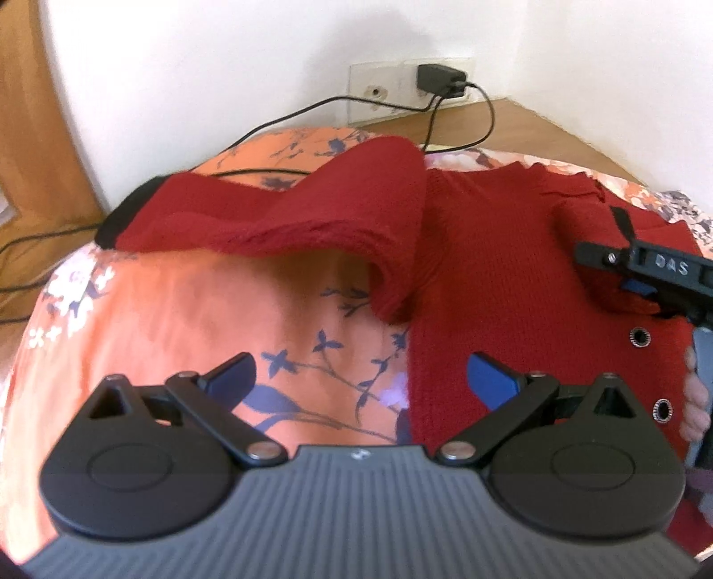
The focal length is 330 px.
I wonder if the surface at [439, 89] is further away from the camera than the surface at [638, 297]. Reply YES or NO.
YES.

I wonder if the surface at [143, 173] is further away from the camera than the surface at [366, 42]. Reply YES or NO.
NO.

I wonder if the surface at [419, 404] is further away from the camera than the surface at [224, 71]. Reply YES or NO.
NO.

